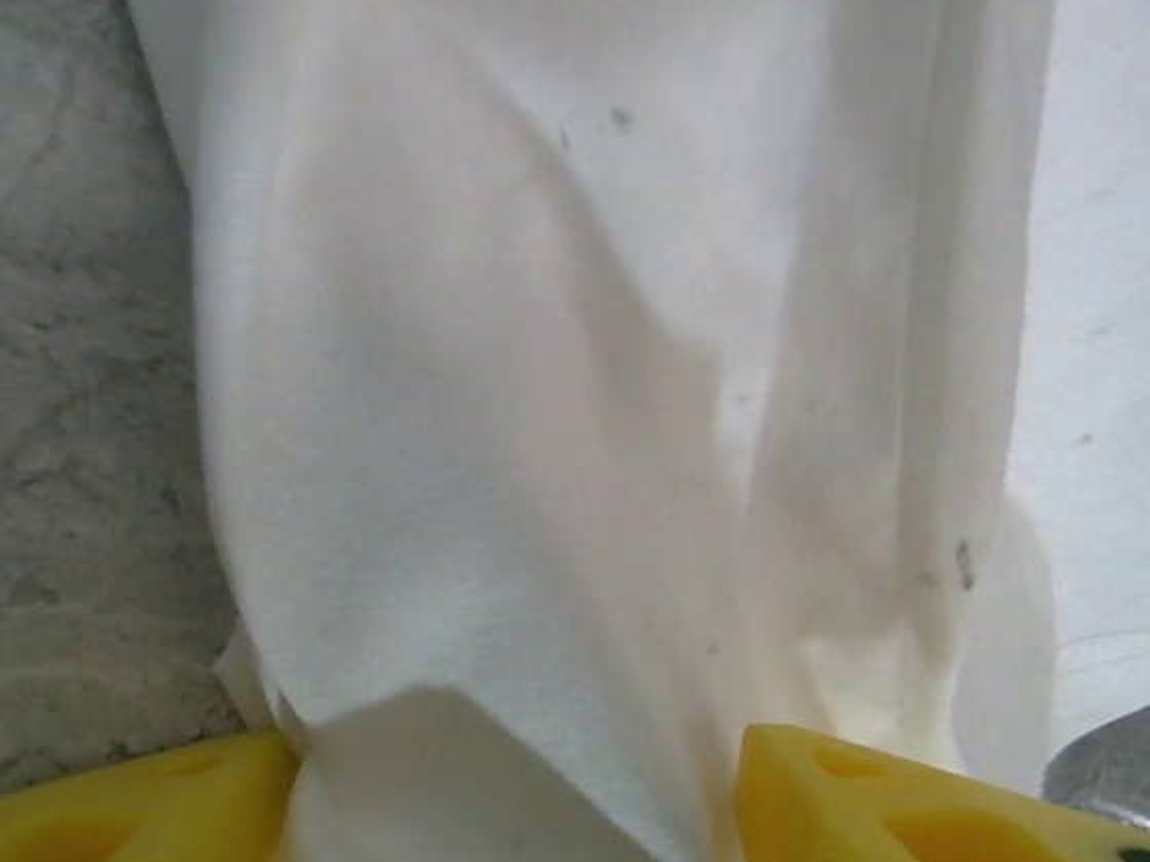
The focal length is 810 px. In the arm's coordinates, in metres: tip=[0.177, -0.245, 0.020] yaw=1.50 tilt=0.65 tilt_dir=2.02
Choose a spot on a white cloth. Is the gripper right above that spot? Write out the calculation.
White cloth: at (608, 282)
Going straight down, the gripper lands at: (514, 770)
Offset right in the image ≈ 0.017 m
Offset up in the image ≈ 0.055 m
Image right, in the arm's axes = (cos(yaw), sin(yaw)) = (cos(1.50), sin(1.50)) = (0.071, 0.997)
Image up, in the arm's axes = (-sin(yaw), cos(yaw)) = (-0.997, 0.071)
Move = offset right × image right + offset up × image up = 0.017 × (0.071, 0.997) + 0.055 × (-0.997, 0.071) = (-0.054, 0.021) m
Target = tip + move = (0.177, -0.245) + (-0.054, 0.021) = (0.123, -0.224) m
Length of the move = √((-0.054)² + 0.021²) = 0.058 m
Lined up (within 0.02 m)? 0.058 ≥ 0.02, so no
